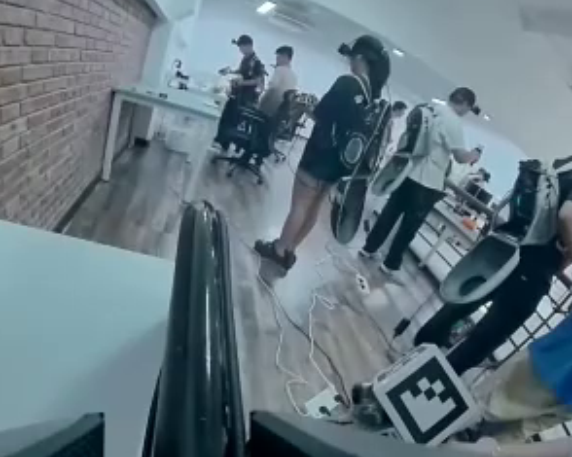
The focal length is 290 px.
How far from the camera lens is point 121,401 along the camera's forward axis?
0.218 meters

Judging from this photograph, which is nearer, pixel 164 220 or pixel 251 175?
pixel 164 220

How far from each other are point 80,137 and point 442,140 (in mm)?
2811

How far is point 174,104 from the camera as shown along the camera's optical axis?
193.1 centimetres

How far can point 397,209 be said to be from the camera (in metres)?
2.968

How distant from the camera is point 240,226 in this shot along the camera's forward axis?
7.836 ft

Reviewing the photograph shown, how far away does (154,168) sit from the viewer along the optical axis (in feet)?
8.841

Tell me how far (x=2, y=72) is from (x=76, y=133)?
82.3cm

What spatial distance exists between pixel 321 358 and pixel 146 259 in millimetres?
1347

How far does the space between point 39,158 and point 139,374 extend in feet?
3.780

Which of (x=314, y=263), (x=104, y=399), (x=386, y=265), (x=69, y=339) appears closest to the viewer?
(x=104, y=399)

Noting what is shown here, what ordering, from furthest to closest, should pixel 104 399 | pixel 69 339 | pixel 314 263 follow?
1. pixel 314 263
2. pixel 69 339
3. pixel 104 399

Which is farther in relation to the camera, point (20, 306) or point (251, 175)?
point (251, 175)

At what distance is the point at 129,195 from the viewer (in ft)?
6.686

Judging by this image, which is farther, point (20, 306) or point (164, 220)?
point (164, 220)

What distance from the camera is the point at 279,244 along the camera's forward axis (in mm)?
2115

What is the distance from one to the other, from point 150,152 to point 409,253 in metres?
3.411

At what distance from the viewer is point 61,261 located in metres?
0.322

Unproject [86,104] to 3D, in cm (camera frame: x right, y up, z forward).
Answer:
(-102.7, 73.6, 132.4)

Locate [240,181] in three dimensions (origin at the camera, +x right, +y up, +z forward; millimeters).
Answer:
(-503, 541, 3381)

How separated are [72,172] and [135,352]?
5.125 ft

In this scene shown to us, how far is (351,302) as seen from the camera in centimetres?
218.7

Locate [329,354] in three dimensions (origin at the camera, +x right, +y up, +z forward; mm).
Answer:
(267, -679, 1578)
